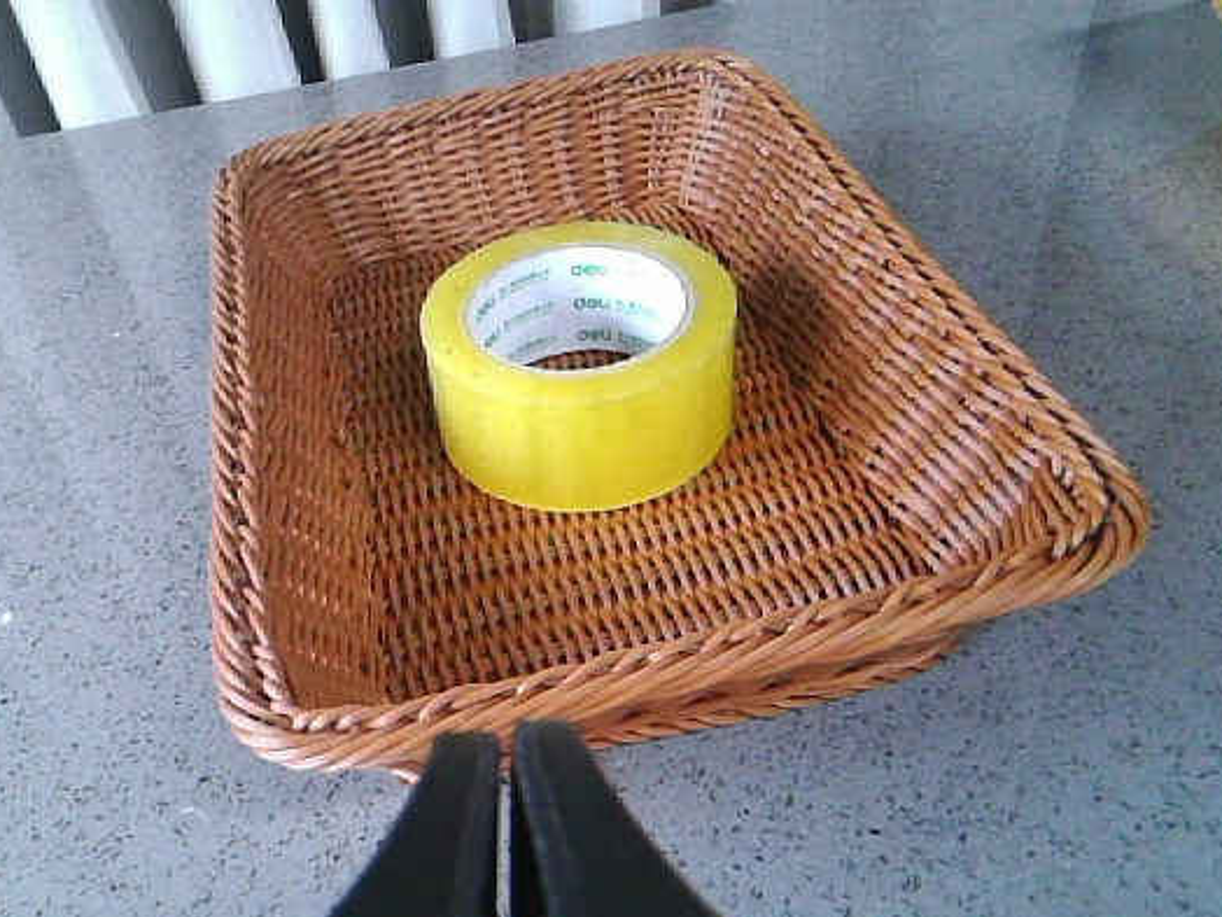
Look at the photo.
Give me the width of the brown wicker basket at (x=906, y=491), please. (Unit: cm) Approximately 23.9 cm
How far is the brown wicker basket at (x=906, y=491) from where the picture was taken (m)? Approximately 0.368 m
